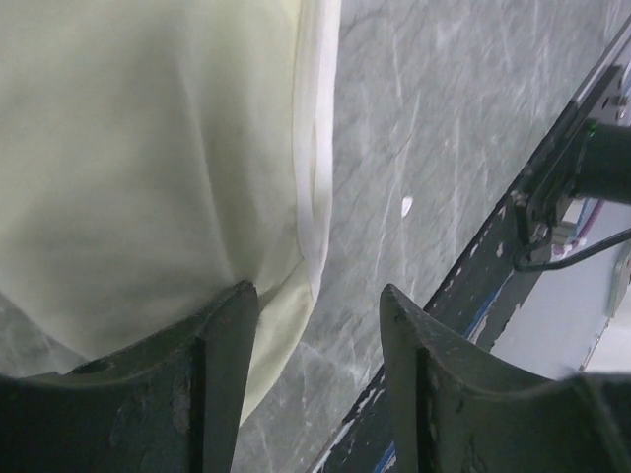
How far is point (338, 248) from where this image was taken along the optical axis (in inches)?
7.52

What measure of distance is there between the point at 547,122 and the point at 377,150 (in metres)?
0.200

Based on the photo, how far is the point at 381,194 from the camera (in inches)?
7.93

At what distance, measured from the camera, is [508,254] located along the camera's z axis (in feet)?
1.066

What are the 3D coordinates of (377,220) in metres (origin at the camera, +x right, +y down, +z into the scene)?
(0.030, -0.008, 0.204)

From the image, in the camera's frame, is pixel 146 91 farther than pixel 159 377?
Yes

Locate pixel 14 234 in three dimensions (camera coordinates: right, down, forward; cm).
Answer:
(-7.3, -0.1, 10.6)

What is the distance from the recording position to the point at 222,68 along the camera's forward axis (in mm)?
128

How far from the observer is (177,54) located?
0.386 feet

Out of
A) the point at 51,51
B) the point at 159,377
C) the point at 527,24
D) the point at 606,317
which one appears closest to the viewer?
the point at 159,377

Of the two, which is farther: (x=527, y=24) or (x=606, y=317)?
(x=606, y=317)

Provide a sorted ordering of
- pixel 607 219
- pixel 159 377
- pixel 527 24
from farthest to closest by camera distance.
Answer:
pixel 607 219 → pixel 527 24 → pixel 159 377

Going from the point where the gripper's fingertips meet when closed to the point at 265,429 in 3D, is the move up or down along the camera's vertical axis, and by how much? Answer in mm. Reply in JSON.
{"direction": "down", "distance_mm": 68}

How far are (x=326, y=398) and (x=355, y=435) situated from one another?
0.046 metres

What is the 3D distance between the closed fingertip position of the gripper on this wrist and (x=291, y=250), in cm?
2.4

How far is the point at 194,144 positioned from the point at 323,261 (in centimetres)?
7.8

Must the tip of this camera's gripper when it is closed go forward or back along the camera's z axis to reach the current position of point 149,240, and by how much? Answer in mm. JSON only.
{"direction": "back", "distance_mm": 22}

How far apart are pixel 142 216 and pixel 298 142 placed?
6.1 centimetres

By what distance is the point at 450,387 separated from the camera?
0.065 metres

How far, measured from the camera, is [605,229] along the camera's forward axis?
19.17 inches

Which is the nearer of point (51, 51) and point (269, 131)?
point (51, 51)

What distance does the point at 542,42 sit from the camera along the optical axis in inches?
10.82

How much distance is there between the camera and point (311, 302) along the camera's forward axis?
0.181m

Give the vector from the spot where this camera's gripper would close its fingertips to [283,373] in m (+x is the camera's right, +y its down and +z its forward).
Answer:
(-0.015, 0.042, 0.039)

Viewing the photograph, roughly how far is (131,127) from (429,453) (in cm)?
10.7

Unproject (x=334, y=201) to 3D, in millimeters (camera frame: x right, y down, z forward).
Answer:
(8, -15, 181)

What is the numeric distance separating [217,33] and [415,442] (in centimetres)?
12.0
